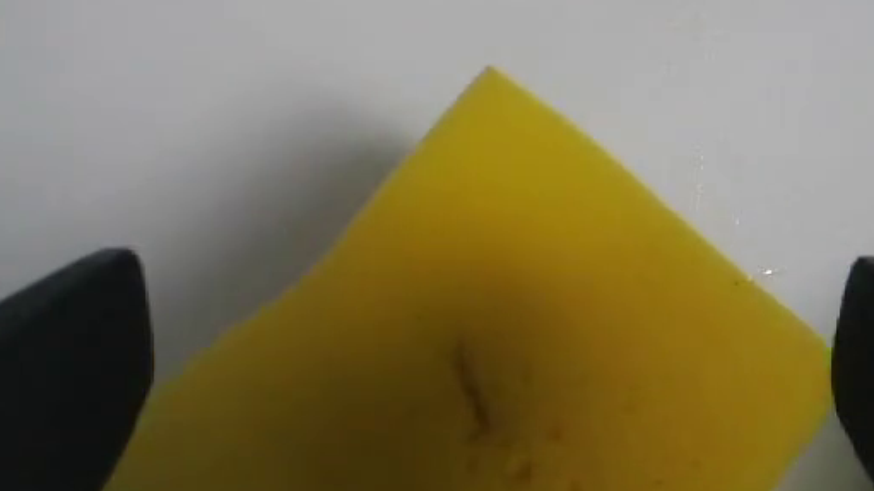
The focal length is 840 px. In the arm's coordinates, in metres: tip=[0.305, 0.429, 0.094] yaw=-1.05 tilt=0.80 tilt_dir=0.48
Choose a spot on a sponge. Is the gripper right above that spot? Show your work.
Sponge: at (501, 310)
Spot straight below the gripper: (474, 396)
Gap right in the image ≈ 0.005 m
Gap up in the image ≈ 0.015 m
Image right, in the arm's axes = (cos(yaw), sin(yaw)) = (cos(-1.05), sin(-1.05)) = (0.498, -0.867)
Image up, in the arm's axes = (-sin(yaw), cos(yaw)) = (0.867, 0.498)
Move = gap right × image right + gap up × image up = 0.005 × (0.498, -0.867) + 0.015 × (0.867, 0.498) = (0.015, 0.003) m
Goal = tip + move = (0.305, 0.429) + (0.015, 0.003) = (0.320, 0.432) m
Length of the move = √(0.015² + 0.003²) = 0.015 m
Lined up (within 0.02 m)? 0.015 < 0.02, so yes
